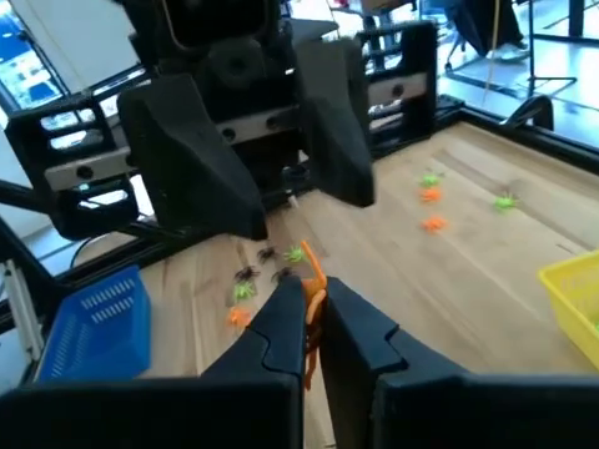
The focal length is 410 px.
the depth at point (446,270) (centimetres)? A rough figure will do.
43 centimetres
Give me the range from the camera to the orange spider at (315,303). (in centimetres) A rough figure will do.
9 centimetres
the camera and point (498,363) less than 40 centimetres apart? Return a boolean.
true
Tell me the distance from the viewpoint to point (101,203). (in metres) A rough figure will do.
0.18 metres
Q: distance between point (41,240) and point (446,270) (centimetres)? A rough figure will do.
370 centimetres
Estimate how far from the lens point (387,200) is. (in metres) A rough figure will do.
0.57 metres
